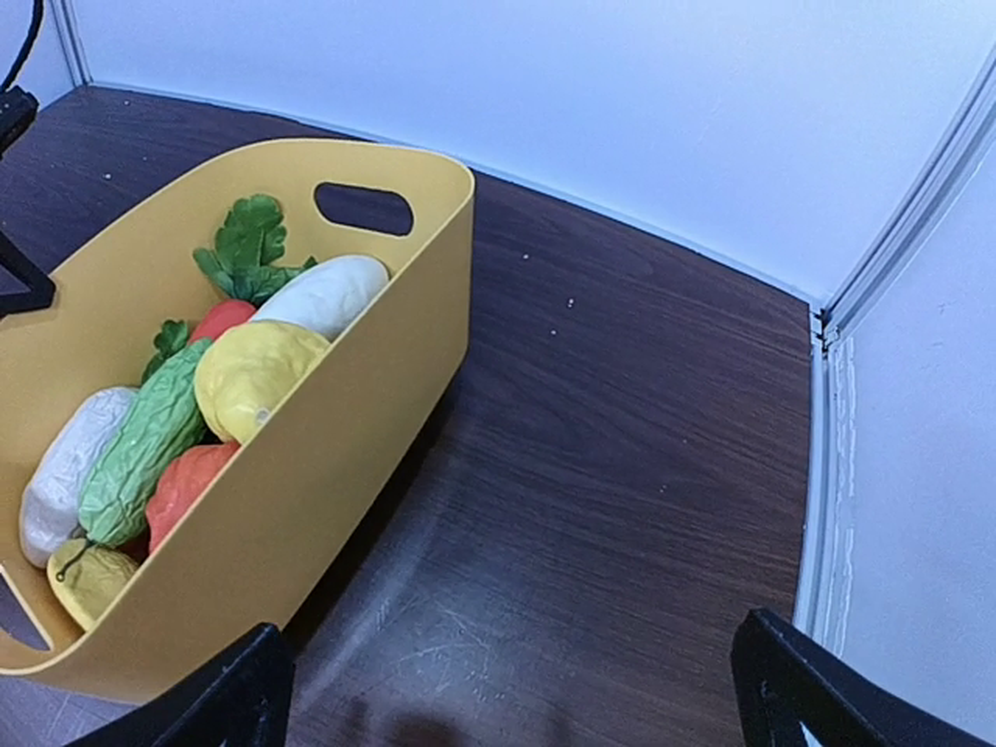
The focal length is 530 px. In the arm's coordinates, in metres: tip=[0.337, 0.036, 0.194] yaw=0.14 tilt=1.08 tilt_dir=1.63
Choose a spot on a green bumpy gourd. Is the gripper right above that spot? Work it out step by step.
Green bumpy gourd: pixel (164, 424)
Spot straight below the gripper: (462, 695)
Error right in the picture: about -0.153 m
Error up in the picture: about 0.100 m
Picture right, in the arm's axes = (cos(yaw), sin(yaw)) = (cos(0.14), sin(0.14)) = (0.990, 0.140)
Picture up, in the arm's axes = (-sin(yaw), cos(yaw)) = (-0.140, 0.990)
Move = error right * picture right + error up * picture up = -0.153 * (0.990, 0.140) + 0.100 * (-0.140, 0.990) = (-0.165, 0.078) m
Target = tip + move = (0.337, 0.036) + (-0.165, 0.078) = (0.172, 0.114) m
Length of the move = sqrt((-0.165)^2 + 0.078^2) = 0.183 m
Lined up (within 0.02 m)? 0.183 >= 0.02, so no
